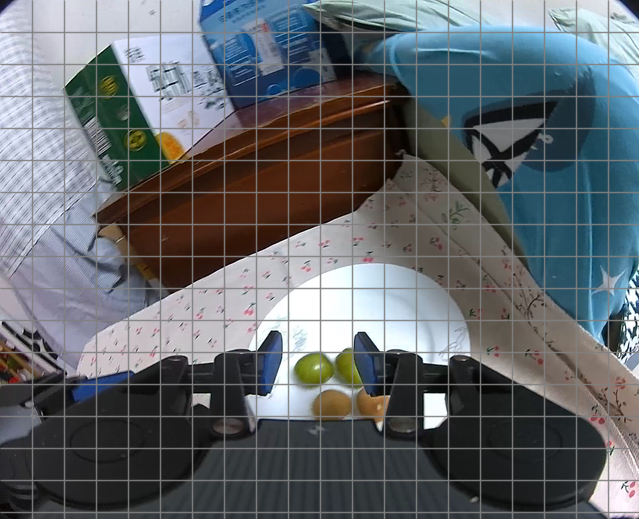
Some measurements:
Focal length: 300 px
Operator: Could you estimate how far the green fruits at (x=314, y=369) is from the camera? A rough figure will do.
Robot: Somewhere near 234 mm.
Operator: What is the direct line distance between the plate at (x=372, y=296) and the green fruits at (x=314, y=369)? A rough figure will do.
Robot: Around 105 mm, point to point.
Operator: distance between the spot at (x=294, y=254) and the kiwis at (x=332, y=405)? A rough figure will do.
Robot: 229 mm or so.
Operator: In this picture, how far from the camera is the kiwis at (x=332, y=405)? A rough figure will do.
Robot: Roughly 208 mm.
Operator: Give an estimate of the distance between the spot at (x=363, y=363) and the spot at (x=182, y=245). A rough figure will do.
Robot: Approximately 413 mm.
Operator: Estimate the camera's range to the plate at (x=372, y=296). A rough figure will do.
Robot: Estimated at 301 mm.
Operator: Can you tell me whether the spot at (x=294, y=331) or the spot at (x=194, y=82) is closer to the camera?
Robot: The closer one is the spot at (x=294, y=331).
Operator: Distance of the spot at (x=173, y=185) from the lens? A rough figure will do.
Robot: Roughly 360 mm from the viewpoint.
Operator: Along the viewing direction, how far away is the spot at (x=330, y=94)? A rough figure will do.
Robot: Maybe 345 mm.
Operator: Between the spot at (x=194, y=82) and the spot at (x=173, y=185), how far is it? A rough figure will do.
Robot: Estimated: 224 mm.
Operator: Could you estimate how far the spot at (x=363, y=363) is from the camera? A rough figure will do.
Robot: It's roughly 112 mm from the lens.
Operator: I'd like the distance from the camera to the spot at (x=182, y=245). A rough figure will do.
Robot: It's about 444 mm away.
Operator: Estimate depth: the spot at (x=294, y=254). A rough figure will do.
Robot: 396 mm or so.
